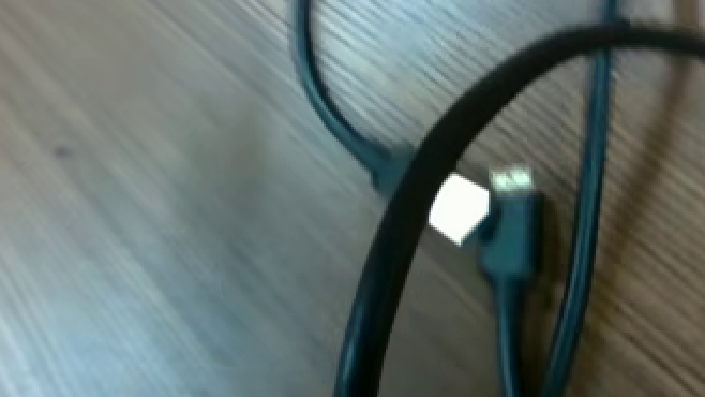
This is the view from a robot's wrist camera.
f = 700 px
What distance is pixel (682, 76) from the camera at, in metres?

0.167 metres

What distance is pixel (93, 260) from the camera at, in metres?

0.228 metres

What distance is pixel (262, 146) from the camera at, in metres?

0.211 metres

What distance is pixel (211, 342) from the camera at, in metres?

0.202 metres

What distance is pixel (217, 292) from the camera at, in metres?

0.205 metres

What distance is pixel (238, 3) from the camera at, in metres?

0.230 metres

